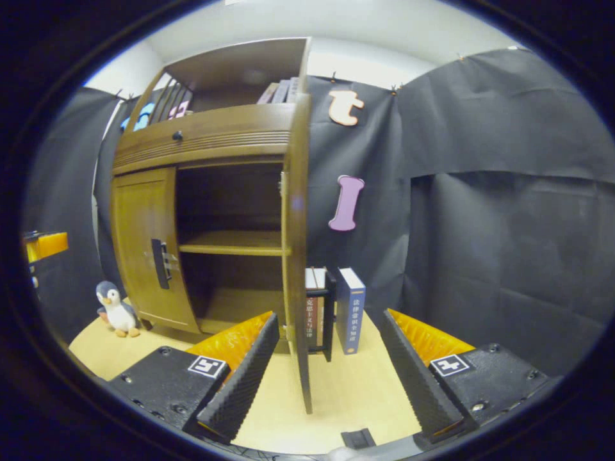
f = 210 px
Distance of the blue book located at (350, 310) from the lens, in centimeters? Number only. 48.1
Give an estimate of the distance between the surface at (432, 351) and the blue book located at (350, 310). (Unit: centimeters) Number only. 43.6
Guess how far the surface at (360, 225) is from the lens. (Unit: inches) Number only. 41.6
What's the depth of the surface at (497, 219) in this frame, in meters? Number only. 0.425
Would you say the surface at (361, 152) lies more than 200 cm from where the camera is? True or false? false
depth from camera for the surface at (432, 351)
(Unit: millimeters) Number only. 77
